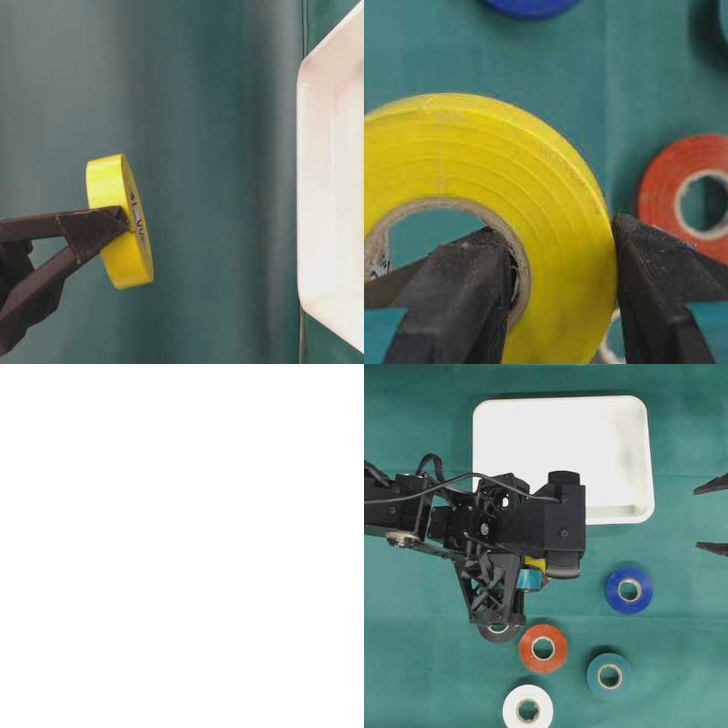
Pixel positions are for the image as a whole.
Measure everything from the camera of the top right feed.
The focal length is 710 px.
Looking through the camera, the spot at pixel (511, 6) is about 36.8 cm away.
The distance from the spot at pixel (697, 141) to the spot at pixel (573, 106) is 6.9 cm.
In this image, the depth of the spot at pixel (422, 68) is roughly 38.4 cm.
